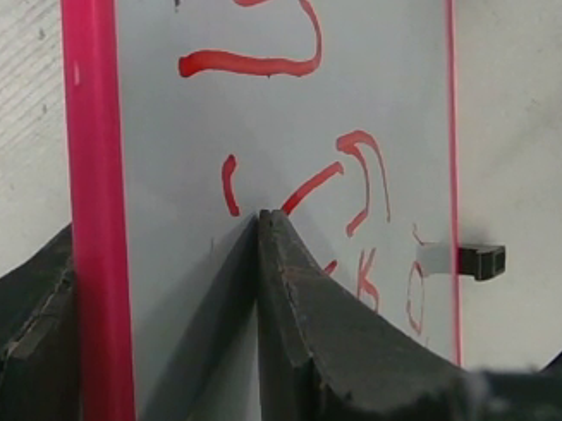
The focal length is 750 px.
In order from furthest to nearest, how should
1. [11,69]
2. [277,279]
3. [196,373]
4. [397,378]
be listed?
[11,69] → [196,373] → [277,279] → [397,378]

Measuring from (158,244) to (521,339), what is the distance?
1.074 ft

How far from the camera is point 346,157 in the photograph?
0.198 metres

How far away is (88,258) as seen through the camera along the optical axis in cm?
10.3

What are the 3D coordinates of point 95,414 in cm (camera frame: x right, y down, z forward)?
(-2.6, 2.8, 10.3)

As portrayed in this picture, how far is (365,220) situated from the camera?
0.214 m

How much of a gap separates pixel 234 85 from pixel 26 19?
8.78 inches

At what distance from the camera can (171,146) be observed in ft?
0.379

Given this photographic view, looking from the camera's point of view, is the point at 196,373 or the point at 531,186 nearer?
the point at 196,373

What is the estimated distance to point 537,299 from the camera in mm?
401

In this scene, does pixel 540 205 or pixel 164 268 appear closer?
pixel 164 268

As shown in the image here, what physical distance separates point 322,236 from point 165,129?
2.91 inches

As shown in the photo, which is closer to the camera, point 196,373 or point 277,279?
point 277,279

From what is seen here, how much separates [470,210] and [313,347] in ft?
1.038

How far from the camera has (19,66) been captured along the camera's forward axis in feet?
1.062

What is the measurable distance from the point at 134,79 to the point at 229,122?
3.2 cm

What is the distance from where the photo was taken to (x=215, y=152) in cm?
12.9

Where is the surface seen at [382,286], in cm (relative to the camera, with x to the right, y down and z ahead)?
(2.9, 2.2, 22.6)

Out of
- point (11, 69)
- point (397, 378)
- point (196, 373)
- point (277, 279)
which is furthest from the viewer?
point (11, 69)

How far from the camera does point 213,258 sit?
5.10 inches

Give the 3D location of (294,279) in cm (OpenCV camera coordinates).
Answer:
(0.2, 0.9, 10.5)

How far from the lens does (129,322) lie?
4.15 inches

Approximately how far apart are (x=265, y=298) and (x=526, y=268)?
0.315m
